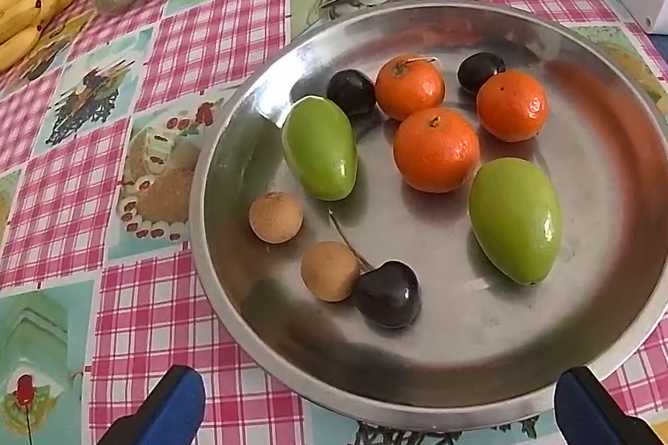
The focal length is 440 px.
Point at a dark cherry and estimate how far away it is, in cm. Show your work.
Position in the image: (352, 91)
Edges: (333, 74), (372, 109)
Size in the image = sqrt((372 - 333)^2 + (109 - 74)^2) = 52 px
True size: about 2.8 cm
Depth = focal length * true size / size in the image = 440 * 2.8 / 52 = 23.7 cm
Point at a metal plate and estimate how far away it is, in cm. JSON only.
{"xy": [484, 355], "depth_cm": 17.4}
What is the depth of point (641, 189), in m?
0.181
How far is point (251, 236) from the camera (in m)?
0.206
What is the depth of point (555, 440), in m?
0.153
